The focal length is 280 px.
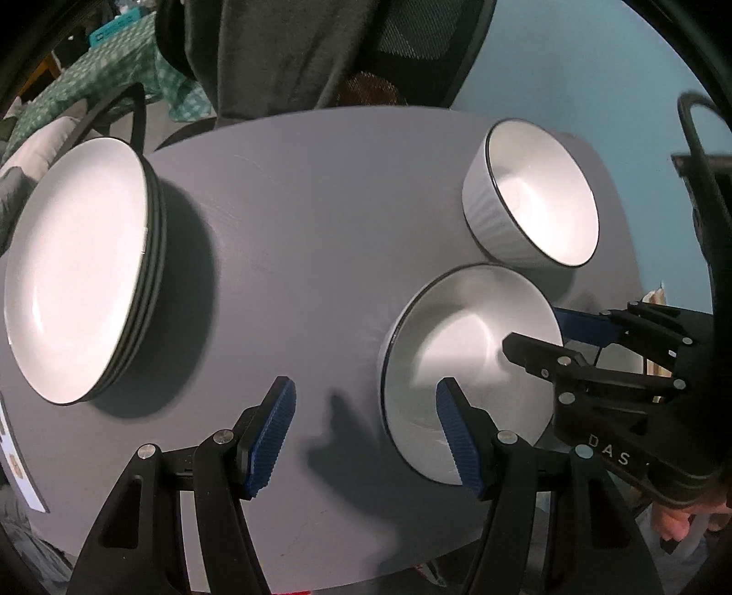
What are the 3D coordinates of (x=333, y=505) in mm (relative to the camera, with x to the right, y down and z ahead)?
(-22, 137, 161)

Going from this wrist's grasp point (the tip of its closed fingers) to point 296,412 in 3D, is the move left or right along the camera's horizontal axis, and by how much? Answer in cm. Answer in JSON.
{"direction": "left", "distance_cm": 4.2}

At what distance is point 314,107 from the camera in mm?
298

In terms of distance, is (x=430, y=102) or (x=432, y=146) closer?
(x=432, y=146)

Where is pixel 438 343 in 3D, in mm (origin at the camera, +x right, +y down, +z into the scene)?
(45, 21, 168)

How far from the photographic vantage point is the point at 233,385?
0.512 feet

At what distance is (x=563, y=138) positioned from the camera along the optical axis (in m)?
0.23

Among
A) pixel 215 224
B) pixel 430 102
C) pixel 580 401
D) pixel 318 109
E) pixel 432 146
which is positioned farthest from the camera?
pixel 318 109

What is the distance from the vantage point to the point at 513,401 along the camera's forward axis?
0.15m

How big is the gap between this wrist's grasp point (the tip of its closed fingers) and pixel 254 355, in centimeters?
7.3

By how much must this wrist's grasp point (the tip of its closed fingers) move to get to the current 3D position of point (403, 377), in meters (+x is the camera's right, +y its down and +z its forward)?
(0.023, 0.005, 0.030)

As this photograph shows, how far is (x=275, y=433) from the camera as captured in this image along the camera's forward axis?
0.280 ft

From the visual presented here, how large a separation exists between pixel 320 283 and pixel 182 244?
9.8 centimetres

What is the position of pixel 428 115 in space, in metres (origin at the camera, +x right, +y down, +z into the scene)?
(0.055, -0.166, 0.196)

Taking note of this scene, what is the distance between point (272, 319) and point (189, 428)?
0.314 ft

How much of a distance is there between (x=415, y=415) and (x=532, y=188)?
0.648ft

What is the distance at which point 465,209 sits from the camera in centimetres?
18.1

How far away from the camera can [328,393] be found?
0.17 m

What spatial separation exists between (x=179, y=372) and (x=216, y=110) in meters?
0.41

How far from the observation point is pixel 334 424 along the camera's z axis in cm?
16.6

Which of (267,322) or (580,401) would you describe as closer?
(580,401)

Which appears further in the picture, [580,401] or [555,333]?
[555,333]

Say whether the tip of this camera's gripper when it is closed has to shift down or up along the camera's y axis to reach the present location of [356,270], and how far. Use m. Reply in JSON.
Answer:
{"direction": "up", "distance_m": 0.059}

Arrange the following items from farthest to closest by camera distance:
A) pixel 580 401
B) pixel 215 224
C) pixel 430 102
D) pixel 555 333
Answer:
pixel 430 102 > pixel 215 224 > pixel 555 333 > pixel 580 401

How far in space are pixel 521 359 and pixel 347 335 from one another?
102 millimetres

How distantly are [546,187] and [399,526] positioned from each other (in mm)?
289

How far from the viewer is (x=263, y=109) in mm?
310
